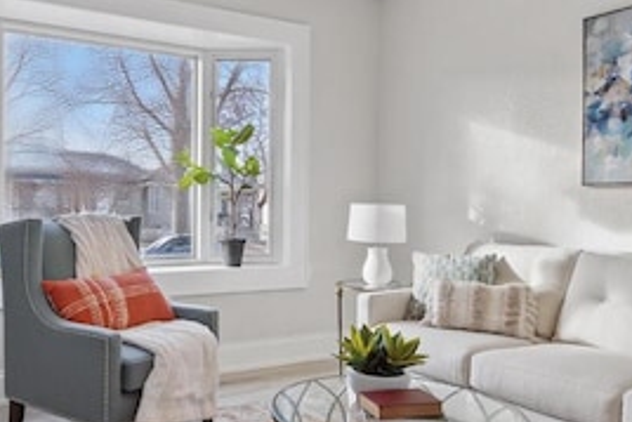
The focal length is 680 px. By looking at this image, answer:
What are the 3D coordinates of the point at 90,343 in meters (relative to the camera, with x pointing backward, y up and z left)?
(-2.48, -0.50, 0.86)

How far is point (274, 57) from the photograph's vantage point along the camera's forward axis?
15.2ft

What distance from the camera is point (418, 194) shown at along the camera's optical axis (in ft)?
15.3

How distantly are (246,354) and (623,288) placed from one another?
2157 mm

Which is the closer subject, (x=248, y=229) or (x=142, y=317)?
(x=142, y=317)

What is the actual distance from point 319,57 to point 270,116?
20.4 inches

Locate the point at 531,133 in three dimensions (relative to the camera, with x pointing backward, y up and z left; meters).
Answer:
(-3.99, 0.43, -1.16)

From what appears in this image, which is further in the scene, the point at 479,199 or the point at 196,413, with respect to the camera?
the point at 479,199

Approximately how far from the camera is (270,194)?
4641 millimetres

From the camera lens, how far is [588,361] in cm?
275

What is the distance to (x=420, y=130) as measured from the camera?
15.2ft

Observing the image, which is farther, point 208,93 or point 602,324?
point 208,93

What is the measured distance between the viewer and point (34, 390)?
2671 millimetres

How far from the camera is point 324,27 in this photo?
4.69 meters

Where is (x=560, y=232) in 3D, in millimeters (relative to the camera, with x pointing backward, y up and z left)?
(-3865, -117, -1274)

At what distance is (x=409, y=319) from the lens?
3661 mm

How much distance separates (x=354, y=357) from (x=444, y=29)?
117 inches

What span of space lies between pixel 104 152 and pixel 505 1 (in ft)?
8.27

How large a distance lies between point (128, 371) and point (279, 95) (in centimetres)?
257

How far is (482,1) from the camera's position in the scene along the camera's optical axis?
14.0ft

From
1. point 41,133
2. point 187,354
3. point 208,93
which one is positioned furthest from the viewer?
point 208,93

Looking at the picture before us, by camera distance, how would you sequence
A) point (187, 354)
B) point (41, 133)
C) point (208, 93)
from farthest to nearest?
point (208, 93) > point (41, 133) > point (187, 354)

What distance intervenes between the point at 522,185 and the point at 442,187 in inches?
23.1
